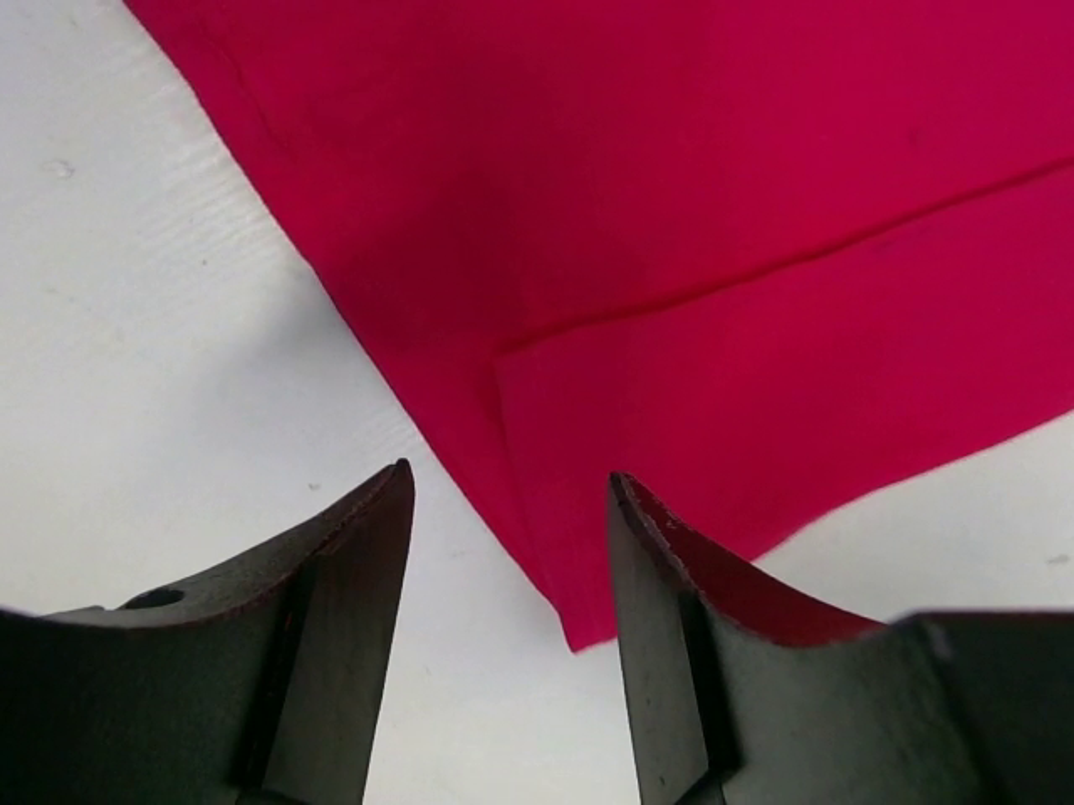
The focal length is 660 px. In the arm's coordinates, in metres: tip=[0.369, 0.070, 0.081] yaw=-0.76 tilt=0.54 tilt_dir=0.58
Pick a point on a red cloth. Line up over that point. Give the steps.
Red cloth: pixel (705, 202)
Where the gripper would land: (488, 385)
Offset right in the image ≈ 0.069 m
Offset up in the image ≈ 0.058 m
Image right, in the arm's axes = (cos(yaw), sin(yaw)) = (cos(-0.76), sin(-0.76)) = (0.725, -0.689)
Image up, in the arm's axes = (-sin(yaw), cos(yaw)) = (0.689, 0.725)
Move = offset right * image right + offset up * image up = 0.069 * (0.725, -0.689) + 0.058 * (0.689, 0.725) = (0.090, -0.005) m
New position = tip + move = (0.369, 0.070) + (0.090, -0.005) = (0.459, 0.065) m
Length of the move = sqrt(0.090^2 + (-0.005)^2) = 0.090 m
Already lined up (within 0.02 m)? 0.090 >= 0.02, so no
